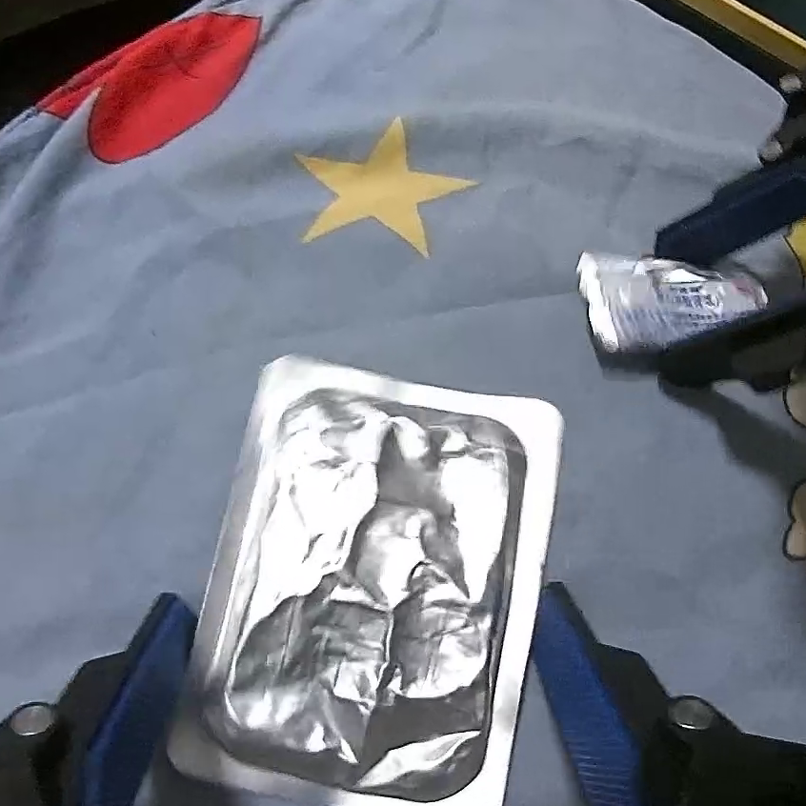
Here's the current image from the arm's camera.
Compute the depth of the silver foil pack seen at (372, 594) in camera coordinates. Spell it out. eleven centimetres
For a two-finger grasp, how wide is the silver foil pack seen at (372, 594)? Spell it out. seven centimetres
